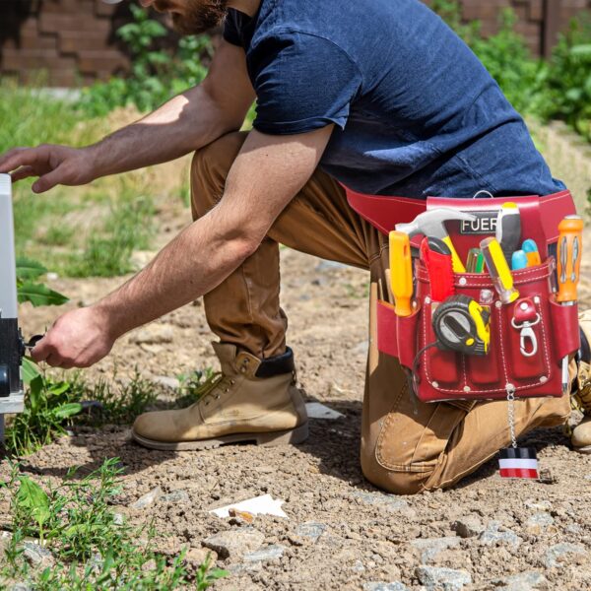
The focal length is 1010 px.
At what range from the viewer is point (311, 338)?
13.5ft

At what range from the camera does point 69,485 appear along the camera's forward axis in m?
2.49

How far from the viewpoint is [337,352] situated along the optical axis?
3902mm

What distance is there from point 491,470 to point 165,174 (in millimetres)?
4189

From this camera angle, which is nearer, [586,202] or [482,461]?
[482,461]

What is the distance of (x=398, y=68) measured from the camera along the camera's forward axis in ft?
8.61

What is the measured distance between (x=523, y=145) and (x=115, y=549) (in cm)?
152

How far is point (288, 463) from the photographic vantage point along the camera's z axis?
2906mm

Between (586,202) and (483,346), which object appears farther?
(586,202)

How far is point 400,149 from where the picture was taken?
8.80ft

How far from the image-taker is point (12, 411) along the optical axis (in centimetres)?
235

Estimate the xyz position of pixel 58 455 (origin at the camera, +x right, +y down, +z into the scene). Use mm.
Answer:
(-690, 466, 2953)

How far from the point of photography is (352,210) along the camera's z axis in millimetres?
2904

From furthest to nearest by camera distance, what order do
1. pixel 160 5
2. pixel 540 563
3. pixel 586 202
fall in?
pixel 586 202 > pixel 160 5 > pixel 540 563

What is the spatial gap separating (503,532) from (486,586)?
23 cm

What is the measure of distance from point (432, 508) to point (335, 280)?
230 centimetres

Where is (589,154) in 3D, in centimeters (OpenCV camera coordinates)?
(204, -98, 702)

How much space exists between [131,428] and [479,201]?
133cm

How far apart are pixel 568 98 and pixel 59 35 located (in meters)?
4.13

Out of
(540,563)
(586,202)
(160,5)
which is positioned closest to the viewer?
(540,563)

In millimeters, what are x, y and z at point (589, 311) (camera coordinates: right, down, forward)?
(912, 50, 3146)

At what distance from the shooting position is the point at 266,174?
2562 mm

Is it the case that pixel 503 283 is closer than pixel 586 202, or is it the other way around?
pixel 503 283
